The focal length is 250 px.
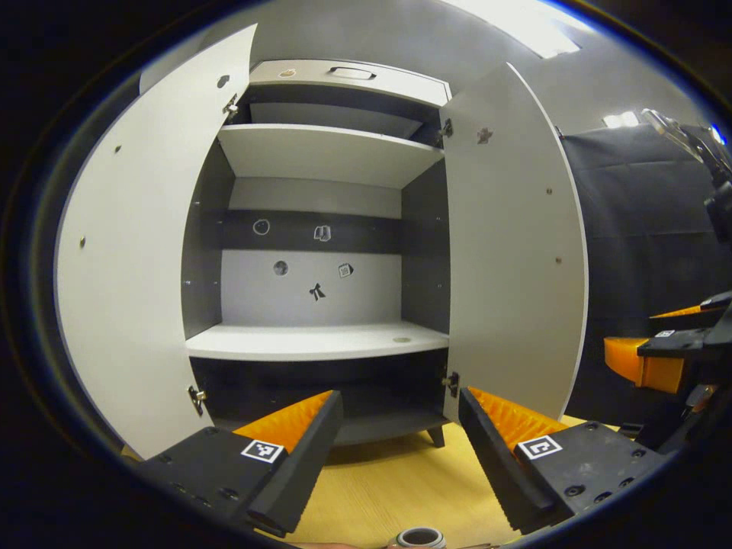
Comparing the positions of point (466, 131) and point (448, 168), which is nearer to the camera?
point (466, 131)

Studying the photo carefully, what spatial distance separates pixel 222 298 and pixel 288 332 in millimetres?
232

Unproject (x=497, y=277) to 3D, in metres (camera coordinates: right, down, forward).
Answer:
(0.190, 0.004, 0.318)

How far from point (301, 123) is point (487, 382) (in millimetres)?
816

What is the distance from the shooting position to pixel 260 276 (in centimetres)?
59.0

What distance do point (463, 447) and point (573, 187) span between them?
2.049ft

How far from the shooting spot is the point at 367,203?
2.195 feet

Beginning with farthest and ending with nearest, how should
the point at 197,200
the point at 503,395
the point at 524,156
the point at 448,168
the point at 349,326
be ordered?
the point at 349,326, the point at 448,168, the point at 197,200, the point at 503,395, the point at 524,156

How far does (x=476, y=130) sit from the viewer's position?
13.25 inches

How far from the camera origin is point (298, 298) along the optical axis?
61.9 centimetres

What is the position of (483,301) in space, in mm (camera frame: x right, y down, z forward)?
(182, 48, 344)

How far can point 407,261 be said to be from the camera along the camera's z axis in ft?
2.123

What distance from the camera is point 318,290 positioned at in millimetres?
634

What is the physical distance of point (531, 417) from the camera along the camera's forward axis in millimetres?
79

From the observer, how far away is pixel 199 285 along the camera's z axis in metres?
0.397

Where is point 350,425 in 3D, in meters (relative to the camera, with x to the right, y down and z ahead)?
(-0.043, 0.350, 0.413)

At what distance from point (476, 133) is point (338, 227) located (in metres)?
0.431

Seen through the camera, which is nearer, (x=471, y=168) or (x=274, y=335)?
(x=471, y=168)

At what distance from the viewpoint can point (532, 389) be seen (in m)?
0.233

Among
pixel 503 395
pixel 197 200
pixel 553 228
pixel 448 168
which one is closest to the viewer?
pixel 553 228

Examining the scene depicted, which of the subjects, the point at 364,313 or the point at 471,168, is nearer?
the point at 471,168

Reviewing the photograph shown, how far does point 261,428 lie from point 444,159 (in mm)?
578

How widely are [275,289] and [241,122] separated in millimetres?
494
